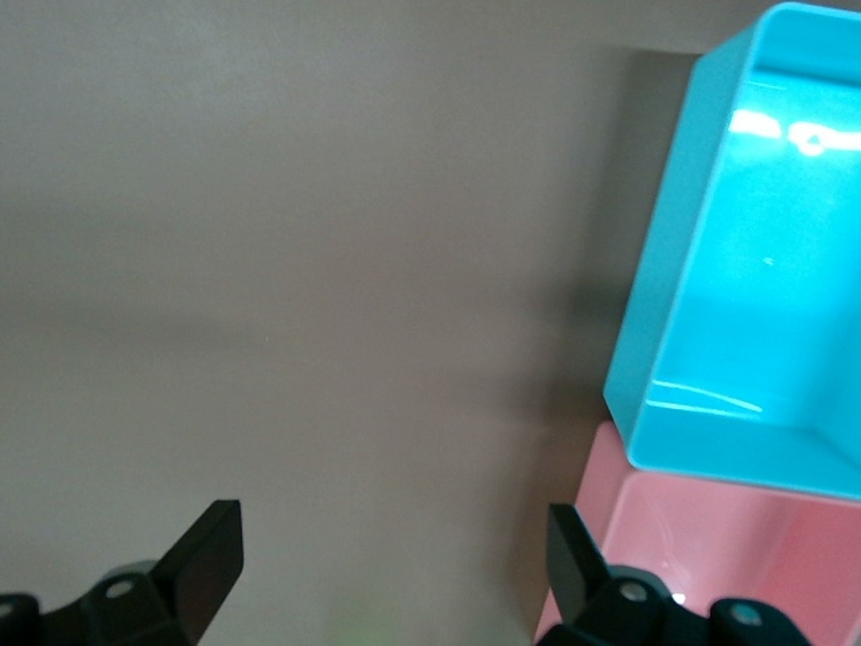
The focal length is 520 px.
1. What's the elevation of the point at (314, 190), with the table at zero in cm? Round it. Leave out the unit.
0
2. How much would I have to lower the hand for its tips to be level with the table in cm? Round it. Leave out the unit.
31
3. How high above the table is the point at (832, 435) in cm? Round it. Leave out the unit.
2
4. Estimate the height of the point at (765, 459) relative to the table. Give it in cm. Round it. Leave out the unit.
7
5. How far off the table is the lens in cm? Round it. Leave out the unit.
45
